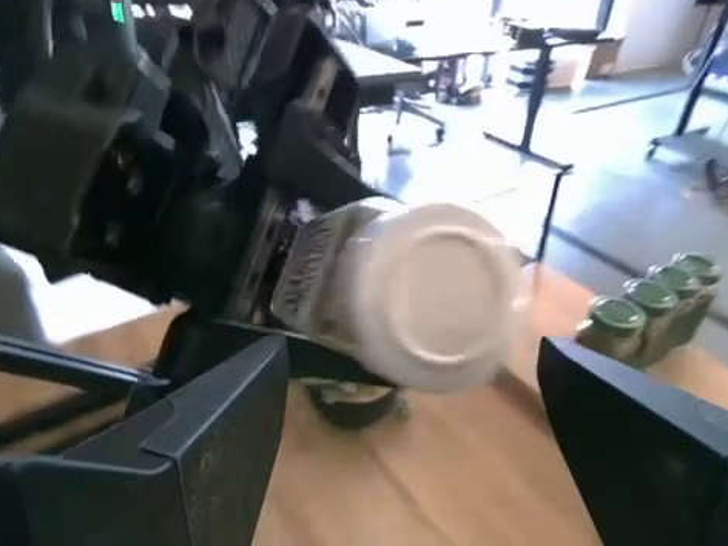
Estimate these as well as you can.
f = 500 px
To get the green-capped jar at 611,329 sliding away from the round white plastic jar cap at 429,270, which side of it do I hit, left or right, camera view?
Left.
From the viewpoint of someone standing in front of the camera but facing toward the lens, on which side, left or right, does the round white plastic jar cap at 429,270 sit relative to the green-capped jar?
Right.
